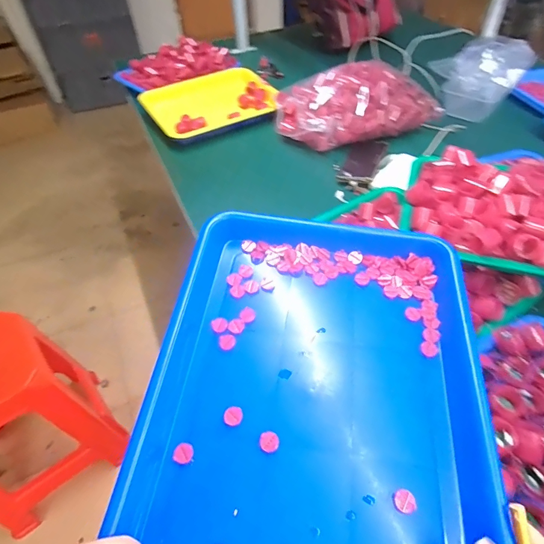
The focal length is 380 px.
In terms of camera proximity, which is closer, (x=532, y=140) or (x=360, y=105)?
(x=360, y=105)

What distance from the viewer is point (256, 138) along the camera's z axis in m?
0.933

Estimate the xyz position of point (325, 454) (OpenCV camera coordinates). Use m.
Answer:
(0.039, 0.133, 0.278)

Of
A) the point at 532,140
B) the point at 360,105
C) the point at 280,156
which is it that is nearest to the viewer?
the point at 360,105

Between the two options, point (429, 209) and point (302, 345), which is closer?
point (302, 345)

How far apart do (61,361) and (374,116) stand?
43.57 inches

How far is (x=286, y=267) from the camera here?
0.381 metres

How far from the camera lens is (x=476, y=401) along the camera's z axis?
28.1 centimetres

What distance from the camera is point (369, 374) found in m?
0.317

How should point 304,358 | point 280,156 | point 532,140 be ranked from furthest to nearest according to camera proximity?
point 532,140 → point 280,156 → point 304,358

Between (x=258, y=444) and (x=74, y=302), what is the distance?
1.516 meters

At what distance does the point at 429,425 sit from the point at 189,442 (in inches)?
7.21

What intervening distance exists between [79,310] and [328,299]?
145.8cm

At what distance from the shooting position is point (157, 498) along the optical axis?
0.870 ft

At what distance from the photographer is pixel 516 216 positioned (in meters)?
0.545

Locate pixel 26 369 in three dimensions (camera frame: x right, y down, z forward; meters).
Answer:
(-0.538, 0.213, 0.836)

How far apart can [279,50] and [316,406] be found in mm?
1404

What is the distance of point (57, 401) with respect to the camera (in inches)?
35.90

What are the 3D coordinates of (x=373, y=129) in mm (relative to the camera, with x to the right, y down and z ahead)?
(230, -324, 864)

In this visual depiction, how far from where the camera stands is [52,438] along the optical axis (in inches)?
45.58

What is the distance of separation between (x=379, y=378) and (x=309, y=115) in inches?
27.62

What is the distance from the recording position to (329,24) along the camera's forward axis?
127.7cm
